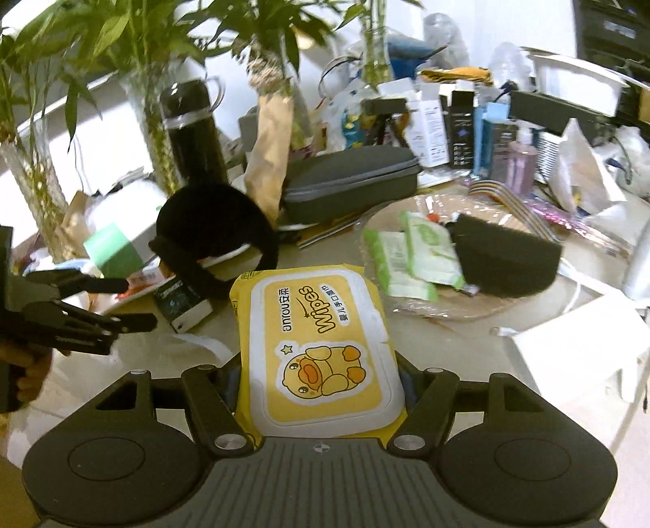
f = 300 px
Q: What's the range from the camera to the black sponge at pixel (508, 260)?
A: 25.7 cm, roughly.
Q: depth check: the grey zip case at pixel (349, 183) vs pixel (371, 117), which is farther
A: Pixel (371, 117) is the farther one.
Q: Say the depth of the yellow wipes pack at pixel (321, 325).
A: Around 12.4 cm.
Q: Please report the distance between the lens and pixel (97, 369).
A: Pixel (97, 369) sits about 27.4 cm away.
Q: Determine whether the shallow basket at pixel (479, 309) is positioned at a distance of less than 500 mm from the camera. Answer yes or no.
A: Yes.
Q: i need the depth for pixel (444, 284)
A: 29.8 cm or so.
